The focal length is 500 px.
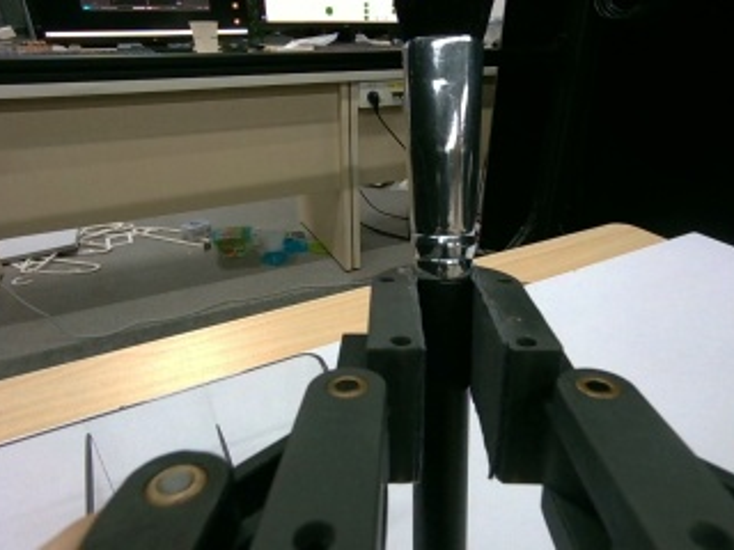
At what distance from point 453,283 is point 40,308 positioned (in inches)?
77.22

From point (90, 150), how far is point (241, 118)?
1.311 feet

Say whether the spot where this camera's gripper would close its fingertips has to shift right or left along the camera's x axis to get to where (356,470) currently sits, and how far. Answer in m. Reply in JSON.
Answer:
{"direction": "left", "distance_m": 0.019}

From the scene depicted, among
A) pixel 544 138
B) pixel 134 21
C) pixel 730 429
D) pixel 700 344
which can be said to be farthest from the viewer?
pixel 134 21

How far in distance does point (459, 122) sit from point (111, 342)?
1662 mm

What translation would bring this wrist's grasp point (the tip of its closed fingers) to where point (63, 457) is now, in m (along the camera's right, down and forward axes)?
(-0.191, 0.097, 0.184)

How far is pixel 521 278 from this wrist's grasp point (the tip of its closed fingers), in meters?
0.412

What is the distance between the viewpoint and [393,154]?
1.708 m

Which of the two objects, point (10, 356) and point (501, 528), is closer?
point (501, 528)

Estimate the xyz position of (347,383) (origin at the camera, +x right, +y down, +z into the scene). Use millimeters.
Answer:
(-3, 16, 72)

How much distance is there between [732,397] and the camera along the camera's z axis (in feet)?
1.045

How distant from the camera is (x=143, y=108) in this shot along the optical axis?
1352 millimetres

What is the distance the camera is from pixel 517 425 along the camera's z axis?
76mm

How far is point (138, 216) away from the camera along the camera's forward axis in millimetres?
1483

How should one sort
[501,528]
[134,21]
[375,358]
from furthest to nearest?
1. [134,21]
2. [501,528]
3. [375,358]

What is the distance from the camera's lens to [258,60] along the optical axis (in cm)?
116.0

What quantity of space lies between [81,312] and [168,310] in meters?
0.279

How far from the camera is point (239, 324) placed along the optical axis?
0.446 m

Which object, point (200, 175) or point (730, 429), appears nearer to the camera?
point (730, 429)

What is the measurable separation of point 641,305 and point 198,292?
5.269 feet

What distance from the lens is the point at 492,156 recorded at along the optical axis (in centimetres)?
142.3

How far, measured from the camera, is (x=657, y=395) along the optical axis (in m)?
0.324

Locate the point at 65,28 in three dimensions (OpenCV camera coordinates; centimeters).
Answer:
(-98.7, -81.1, 169.9)

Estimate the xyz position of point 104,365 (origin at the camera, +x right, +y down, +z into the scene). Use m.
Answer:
(-0.204, 0.071, 0.402)

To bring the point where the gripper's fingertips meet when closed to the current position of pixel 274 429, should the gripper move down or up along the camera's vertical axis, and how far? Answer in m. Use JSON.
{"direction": "down", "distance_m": 0.086}

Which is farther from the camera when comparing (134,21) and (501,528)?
(134,21)

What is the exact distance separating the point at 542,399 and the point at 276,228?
2.139 metres
